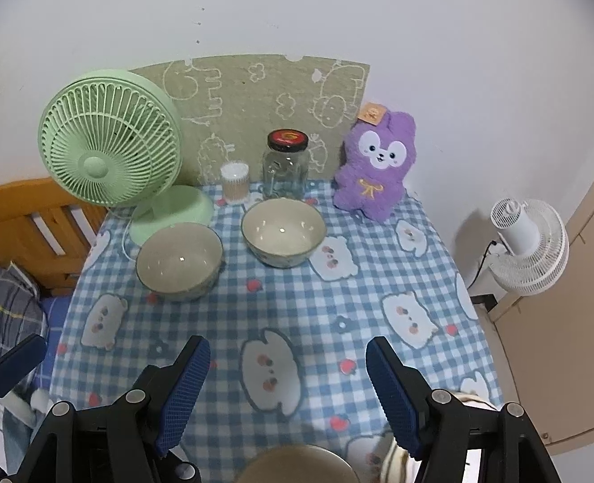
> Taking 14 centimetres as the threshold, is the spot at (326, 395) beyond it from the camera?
Yes
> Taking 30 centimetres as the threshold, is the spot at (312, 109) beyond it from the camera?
Yes
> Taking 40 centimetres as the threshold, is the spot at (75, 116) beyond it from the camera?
No
